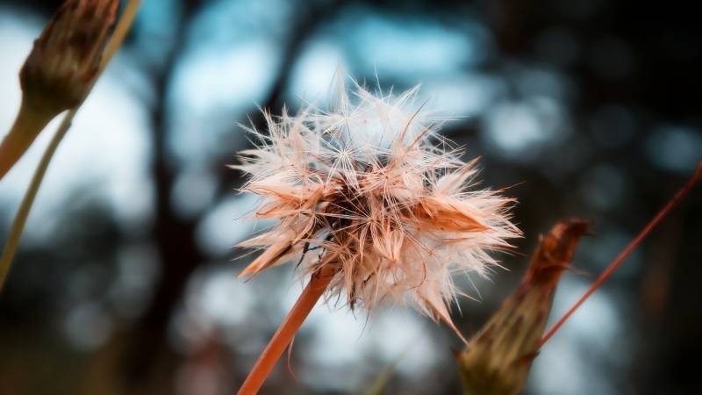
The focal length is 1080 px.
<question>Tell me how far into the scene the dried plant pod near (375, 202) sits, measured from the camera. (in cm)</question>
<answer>~11.2 cm.</answer>
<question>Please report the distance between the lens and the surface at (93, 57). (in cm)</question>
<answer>~9.7 cm.</answer>
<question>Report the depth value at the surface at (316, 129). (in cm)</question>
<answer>~12.7 cm.</answer>
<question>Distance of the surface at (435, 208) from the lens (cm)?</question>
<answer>~11.1 cm.</answer>
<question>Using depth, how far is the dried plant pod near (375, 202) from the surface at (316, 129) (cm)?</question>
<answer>~1.9 cm.</answer>
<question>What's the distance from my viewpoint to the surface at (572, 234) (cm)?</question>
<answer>~11.4 cm.</answer>
